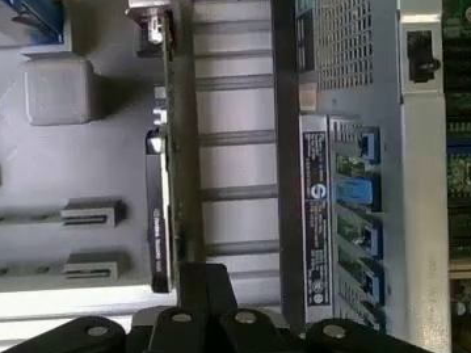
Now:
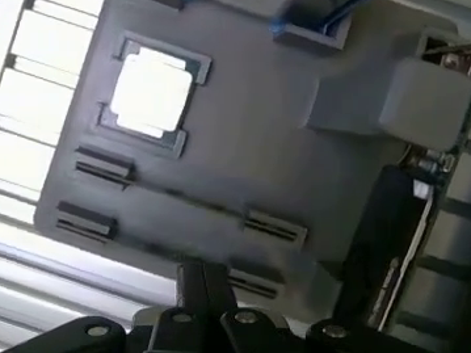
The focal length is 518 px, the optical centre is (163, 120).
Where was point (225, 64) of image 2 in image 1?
[3, 96]
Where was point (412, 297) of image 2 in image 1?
[240, 227]
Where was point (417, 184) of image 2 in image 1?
[153, 141]
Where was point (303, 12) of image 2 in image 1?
[26, 33]
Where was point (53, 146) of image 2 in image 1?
out of view
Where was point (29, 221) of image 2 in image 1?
out of view
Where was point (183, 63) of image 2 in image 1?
out of view
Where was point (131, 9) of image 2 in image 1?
out of view
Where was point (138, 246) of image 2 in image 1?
out of view
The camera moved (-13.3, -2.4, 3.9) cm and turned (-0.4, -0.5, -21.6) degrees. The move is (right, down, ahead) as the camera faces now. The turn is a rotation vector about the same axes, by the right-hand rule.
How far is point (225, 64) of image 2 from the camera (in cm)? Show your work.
In image 1: (3, 96)
Lens distortion: small
Without the rotation = (3, 96) rotated by (0.4, 0.5, 21.6) degrees = (28, 36)
Shift in x = 28 - 225 = -197 px
Pixels from centre = 28 - 163 = -135 px
Depth = (focal length × move right - pixels from centre × move ahead) / shift = (518 × (-13.3) - (-135) × 3.9) / (-197) = (-6889.4 - (-526.5)) / (-197) = -6362.9 / (-197) = 32.3 cm
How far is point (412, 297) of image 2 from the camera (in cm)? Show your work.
In image 1: (240, 227)
Lens distortion: small
Without the rotation = (240, 227) rotated by (0.4, 0.5, 21.6) degrees = (200, 245)
Shift in x = 200 - 412 = -212 px
Pixels from centre = 200 - 163 = 37 px
Depth = (focal length × move right - pixels from centre × move ahead) / shift = (518 × (-13.3) - 37 × 3.9) / (-212) = (-6889.4 - 144.3) / (-212) = -7033.7 / (-212) = 33.2 cm
